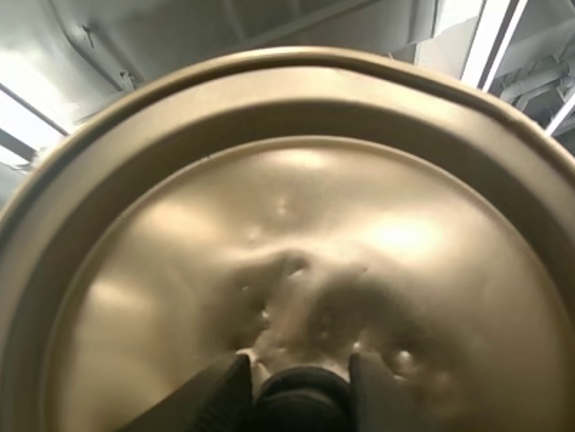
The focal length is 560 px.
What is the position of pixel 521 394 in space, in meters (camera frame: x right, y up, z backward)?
(0.058, -0.044, -0.130)

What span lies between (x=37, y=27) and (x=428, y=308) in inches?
92.83

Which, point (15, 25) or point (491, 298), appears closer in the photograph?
point (491, 298)

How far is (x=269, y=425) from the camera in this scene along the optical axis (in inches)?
4.51

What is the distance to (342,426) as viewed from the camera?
0.112 m

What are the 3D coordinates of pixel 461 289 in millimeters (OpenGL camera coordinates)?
(43, -18, -132)

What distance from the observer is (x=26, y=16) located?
7.023ft

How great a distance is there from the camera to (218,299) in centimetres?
14.1

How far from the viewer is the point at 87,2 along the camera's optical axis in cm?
213.1

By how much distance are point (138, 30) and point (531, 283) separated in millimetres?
2331

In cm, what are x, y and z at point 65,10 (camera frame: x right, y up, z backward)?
(-79.2, 73.9, -214.6)

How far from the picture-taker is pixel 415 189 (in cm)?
13.8

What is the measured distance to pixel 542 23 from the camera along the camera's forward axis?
11.593ft

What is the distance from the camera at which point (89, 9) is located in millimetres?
2152

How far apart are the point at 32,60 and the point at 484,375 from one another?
245.9 centimetres

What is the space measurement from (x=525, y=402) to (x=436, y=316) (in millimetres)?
31

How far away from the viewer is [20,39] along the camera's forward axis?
2.205 metres

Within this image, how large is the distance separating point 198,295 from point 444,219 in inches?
2.52
